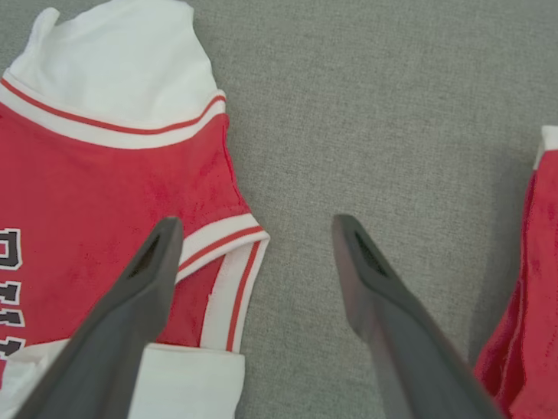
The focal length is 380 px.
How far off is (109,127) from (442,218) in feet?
0.677

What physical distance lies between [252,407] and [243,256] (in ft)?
0.260

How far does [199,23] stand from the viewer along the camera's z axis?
25.8 centimetres

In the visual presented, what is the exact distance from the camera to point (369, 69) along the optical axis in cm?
25.3

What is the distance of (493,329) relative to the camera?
0.217m

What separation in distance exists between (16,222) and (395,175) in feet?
0.759

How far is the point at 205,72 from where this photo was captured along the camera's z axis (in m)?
0.233

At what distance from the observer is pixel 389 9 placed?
0.890 ft

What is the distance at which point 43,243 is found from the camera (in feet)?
0.700

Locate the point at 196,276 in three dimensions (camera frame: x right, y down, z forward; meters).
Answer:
(-0.047, 0.038, 0.213)

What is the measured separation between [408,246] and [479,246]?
40mm

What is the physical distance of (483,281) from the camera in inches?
8.75

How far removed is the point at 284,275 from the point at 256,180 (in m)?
0.058

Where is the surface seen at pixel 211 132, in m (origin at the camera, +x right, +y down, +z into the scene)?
(-0.040, -0.045, 0.221)

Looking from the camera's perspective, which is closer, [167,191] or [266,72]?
[167,191]

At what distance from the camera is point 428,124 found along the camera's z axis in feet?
0.801

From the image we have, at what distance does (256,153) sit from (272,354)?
116 millimetres

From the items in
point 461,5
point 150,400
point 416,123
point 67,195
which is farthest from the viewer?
point 461,5

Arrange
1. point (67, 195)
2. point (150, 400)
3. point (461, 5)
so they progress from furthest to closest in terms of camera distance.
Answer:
point (461, 5)
point (67, 195)
point (150, 400)

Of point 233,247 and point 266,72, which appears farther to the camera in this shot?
point 266,72

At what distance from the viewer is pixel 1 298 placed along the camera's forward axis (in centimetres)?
20.7

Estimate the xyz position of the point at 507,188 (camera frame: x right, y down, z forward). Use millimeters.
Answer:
(134, -13, 236)

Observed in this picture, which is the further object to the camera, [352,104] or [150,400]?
[352,104]
